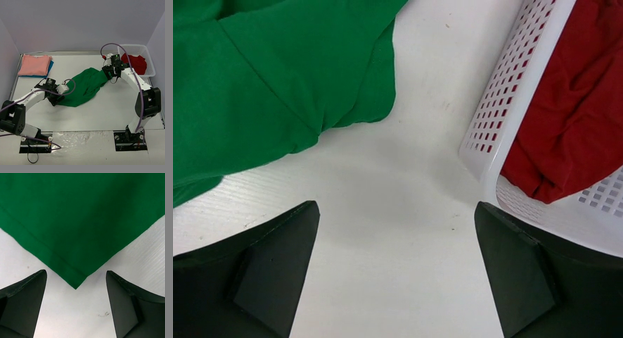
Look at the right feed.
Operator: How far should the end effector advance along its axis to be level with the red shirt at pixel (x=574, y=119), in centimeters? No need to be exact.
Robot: Moving straight along its axis, the tool tip reaches the level of the red shirt at pixel (x=574, y=119) after 15 cm.
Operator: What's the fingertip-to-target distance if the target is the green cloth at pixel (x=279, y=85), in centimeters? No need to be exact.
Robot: Measured from the fingertips, the green cloth at pixel (x=279, y=85) is 10 cm away.
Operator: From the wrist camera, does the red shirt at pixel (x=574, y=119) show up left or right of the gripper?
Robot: Relative to the end effector, the red shirt at pixel (x=574, y=119) falls on the right.
